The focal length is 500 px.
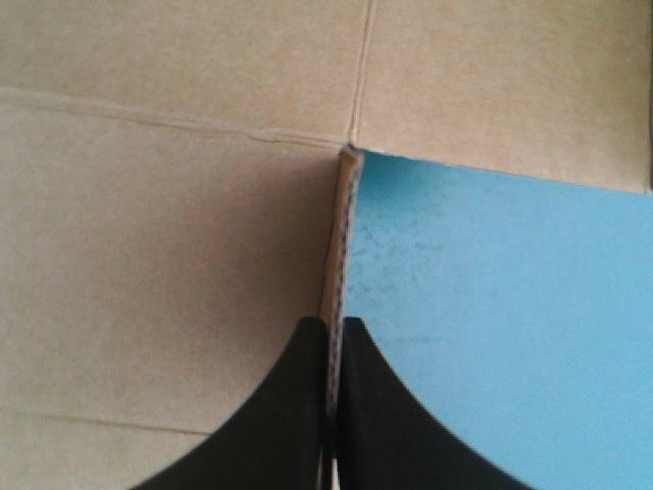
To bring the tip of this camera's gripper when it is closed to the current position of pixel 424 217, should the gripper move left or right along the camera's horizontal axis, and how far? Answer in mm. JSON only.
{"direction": "right", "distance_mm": 51}

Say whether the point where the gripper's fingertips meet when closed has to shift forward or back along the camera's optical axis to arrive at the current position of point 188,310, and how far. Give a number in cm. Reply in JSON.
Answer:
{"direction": "forward", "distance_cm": 11.1}

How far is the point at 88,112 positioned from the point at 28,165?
34mm

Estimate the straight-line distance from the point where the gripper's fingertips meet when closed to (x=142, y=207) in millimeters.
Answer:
142

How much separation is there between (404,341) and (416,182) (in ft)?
0.272

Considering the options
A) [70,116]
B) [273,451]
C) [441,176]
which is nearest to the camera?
[273,451]

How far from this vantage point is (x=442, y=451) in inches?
2.69

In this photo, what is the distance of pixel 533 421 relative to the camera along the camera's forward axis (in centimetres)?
27.8

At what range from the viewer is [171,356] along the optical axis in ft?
0.758

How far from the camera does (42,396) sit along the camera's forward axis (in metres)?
0.219

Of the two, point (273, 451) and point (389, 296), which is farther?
point (389, 296)

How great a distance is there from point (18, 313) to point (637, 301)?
32.1cm

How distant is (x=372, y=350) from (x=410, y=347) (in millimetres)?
169

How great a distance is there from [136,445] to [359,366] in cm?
17.7

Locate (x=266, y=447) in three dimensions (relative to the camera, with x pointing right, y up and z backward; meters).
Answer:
(-0.008, -0.030, -0.068)

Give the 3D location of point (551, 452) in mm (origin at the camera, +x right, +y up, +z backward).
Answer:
(125, -127, -280)

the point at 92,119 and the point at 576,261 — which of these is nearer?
the point at 92,119

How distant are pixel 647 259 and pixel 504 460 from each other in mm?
142

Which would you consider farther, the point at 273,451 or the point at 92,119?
the point at 92,119

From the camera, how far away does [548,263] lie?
281mm

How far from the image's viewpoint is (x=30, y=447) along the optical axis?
0.217 metres

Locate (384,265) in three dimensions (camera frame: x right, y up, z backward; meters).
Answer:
(0.030, -0.023, -0.259)

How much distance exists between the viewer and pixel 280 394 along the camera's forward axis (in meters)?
0.084

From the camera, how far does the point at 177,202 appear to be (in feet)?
0.766

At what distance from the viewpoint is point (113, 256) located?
8.93 inches

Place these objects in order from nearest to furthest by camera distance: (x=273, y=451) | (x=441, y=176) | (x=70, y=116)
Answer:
1. (x=273, y=451)
2. (x=70, y=116)
3. (x=441, y=176)

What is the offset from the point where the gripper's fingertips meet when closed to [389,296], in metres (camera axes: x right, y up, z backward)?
(0.032, -0.007, -0.137)
